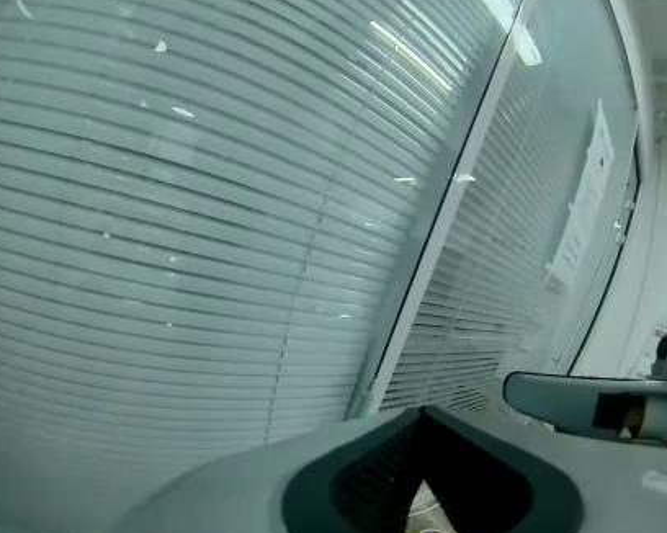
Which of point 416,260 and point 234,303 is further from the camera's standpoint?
point 416,260

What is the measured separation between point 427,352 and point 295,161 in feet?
1.414

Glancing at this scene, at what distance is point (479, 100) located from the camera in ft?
1.073

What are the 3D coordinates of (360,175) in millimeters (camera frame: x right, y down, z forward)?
(33, -124, 332)

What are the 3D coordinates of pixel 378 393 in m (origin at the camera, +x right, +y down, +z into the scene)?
(0.072, 0.230, 0.412)

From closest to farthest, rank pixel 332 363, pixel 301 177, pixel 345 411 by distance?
pixel 301 177, pixel 332 363, pixel 345 411

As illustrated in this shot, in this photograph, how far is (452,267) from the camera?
0.433 meters

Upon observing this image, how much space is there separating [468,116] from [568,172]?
1.567 feet

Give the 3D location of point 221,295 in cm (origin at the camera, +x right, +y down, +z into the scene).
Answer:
(-14.1, 3.4, 31.5)

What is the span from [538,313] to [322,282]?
758 mm

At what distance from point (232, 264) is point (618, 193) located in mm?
1640

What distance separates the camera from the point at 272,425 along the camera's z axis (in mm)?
397

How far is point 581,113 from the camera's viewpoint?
17.59 inches

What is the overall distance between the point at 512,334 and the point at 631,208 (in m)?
2.150

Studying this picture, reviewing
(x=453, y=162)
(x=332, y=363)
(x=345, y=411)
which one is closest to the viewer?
(x=453, y=162)

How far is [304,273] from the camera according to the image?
34.7 centimetres

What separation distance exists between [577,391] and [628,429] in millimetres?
37

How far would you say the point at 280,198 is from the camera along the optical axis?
30.8 centimetres

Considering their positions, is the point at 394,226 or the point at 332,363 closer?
the point at 394,226

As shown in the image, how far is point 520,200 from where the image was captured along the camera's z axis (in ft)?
1.476

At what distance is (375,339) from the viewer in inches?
16.58

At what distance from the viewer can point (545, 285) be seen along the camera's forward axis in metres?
0.596

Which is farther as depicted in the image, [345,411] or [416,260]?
[345,411]
